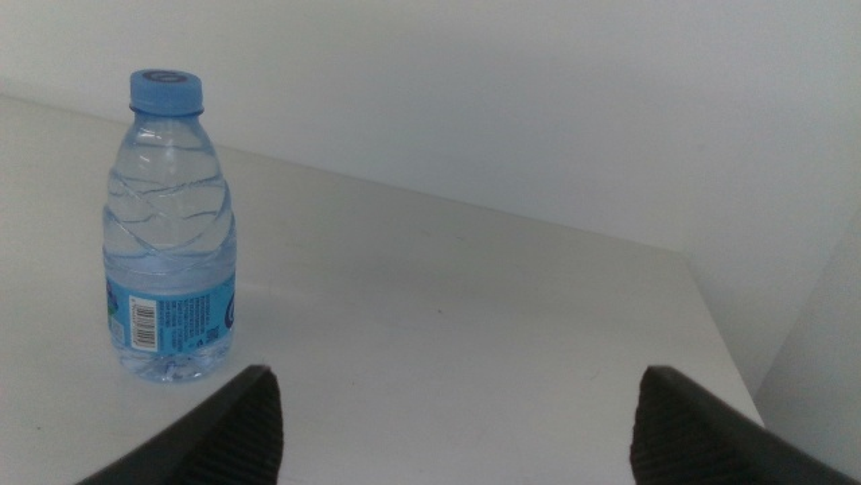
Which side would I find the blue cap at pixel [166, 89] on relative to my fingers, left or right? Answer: left
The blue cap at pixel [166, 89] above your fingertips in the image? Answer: yes
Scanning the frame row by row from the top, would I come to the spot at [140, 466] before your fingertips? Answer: no
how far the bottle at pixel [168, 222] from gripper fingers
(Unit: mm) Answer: approximately 234 millimeters
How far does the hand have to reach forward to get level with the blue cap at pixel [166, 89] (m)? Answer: approximately 0.190 meters
